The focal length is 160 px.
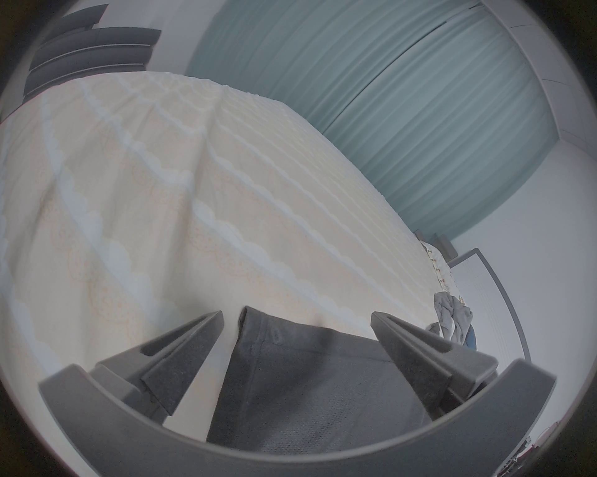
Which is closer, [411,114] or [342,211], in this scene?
[342,211]

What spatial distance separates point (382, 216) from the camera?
57.5 cm

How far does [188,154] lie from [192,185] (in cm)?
4.9

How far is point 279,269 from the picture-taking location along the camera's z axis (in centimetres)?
13.9

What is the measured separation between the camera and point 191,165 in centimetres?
12.6

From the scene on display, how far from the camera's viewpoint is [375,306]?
0.20 meters

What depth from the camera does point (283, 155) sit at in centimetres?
28.8

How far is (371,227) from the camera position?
0.38m

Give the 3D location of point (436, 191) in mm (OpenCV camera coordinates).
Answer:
(1240, -425, 1141)

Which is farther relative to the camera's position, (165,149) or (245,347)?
(165,149)

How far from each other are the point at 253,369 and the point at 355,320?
4.92 inches

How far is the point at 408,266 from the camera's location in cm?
44.9

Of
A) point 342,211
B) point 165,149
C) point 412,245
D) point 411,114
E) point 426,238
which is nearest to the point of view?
point 165,149

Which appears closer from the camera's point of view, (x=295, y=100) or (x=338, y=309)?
(x=338, y=309)

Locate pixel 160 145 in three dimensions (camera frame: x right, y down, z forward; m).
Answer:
(-0.140, -0.095, 0.118)

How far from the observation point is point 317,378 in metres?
0.10

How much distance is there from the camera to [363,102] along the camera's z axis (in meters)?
0.93

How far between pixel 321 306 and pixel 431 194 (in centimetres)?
162.9

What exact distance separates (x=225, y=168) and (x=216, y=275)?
0.12 meters

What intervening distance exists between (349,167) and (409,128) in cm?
79.2

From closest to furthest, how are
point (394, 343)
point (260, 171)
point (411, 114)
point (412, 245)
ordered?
point (394, 343) → point (260, 171) → point (412, 245) → point (411, 114)

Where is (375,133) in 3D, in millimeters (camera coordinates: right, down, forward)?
(599, -811, 1038)

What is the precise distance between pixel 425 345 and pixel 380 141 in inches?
55.96
